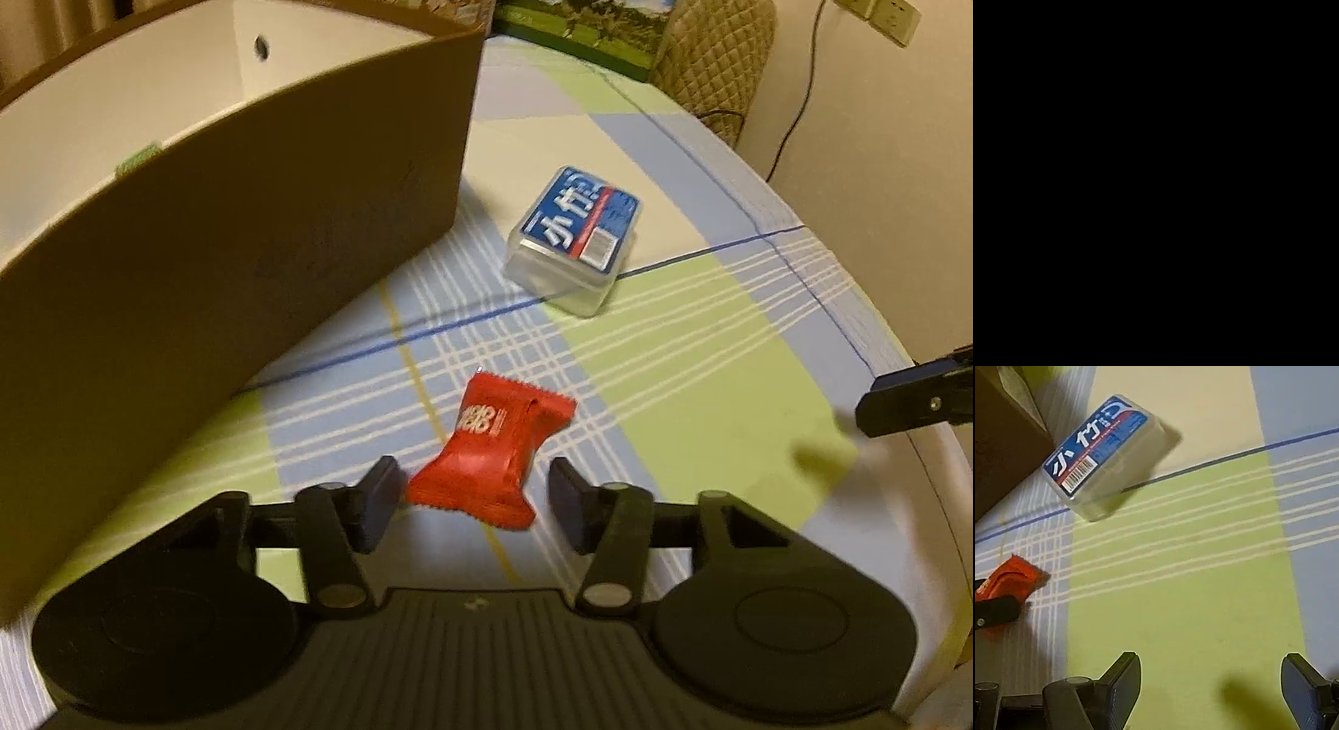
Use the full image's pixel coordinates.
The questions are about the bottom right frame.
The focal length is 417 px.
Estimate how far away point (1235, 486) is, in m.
0.264
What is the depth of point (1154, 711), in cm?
22.3
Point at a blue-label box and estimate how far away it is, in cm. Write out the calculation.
Position in the image: (1103, 457)
Opposite edges: (1063, 501), (1152, 414)
Size in the image = √((1152 − 1063)² + (501 − 414)²) = 124 px
Physical size ≈ 8.5 cm
Distance = focal length × physical size / size in the image = 417 × 8.5 / 124 = 28.6 cm
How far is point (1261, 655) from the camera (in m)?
0.217
